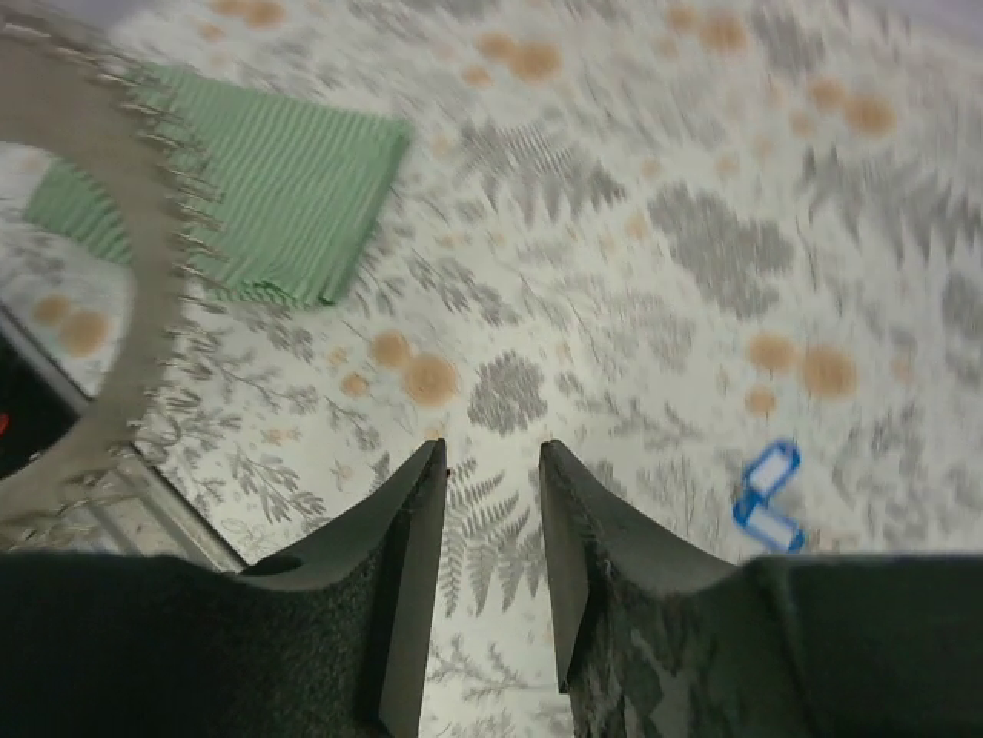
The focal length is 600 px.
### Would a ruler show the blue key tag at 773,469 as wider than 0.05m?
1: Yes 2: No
2: No

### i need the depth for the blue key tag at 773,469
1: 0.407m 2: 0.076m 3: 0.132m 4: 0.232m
1: 0.407m

